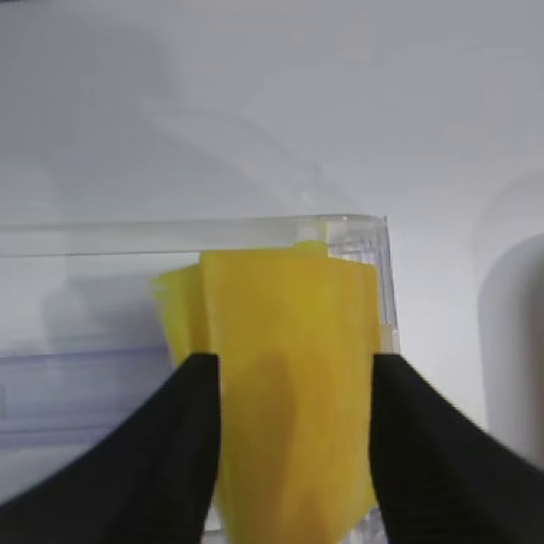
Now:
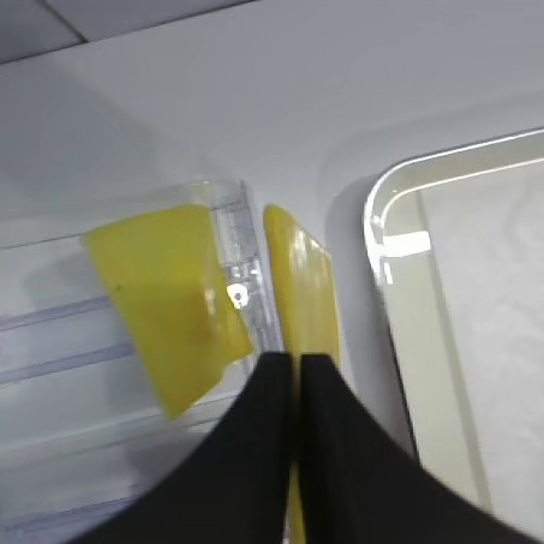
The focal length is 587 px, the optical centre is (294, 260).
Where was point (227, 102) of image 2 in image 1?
[364, 97]
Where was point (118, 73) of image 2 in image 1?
[215, 35]
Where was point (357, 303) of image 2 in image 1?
[515, 408]
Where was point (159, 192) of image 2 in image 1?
[250, 209]
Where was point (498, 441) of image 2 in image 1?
out of view
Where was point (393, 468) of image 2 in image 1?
on the gripper
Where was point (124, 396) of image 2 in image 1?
hidden
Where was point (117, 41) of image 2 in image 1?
out of view
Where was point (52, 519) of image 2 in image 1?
out of view
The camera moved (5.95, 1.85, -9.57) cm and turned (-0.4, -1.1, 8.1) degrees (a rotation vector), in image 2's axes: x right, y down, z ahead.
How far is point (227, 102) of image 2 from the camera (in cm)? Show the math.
Match in image 1: (364, 97)
Lens distortion: small
With the camera's turn undone = (364, 97) rotated by (0.4, 1.1, -8.1) degrees = (351, 83)
Disparity in x = 351 - 227 = 124 px
Pixels from centre = 351 - 294 = 57 px
Depth = (focal length * move right - pixels from centre * move ahead) / disparity = (587 * 5.95 - 57 * (-9.57)) / 124 = (3492.65 - (-545.49)) / 124 = 4038.14 / 124 = 32.6 cm
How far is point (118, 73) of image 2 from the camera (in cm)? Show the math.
Match in image 1: (215, 35)
Lens distortion: small
With the camera's turn undone = (215, 35) rotated by (0.4, 1.1, -8.1) degrees = (195, 44)
Disparity in x = 195 - 118 = 77 px
Pixels from centre = 195 - 294 = -99 px
Depth = (focal length * move right - pixels from centre * move ahead) / disparity = (587 * 5.95 - (-99) * (-9.57)) / 77 = (3492.65 - 947.43) / 77 = 2545.22 / 77 = 33.1 cm
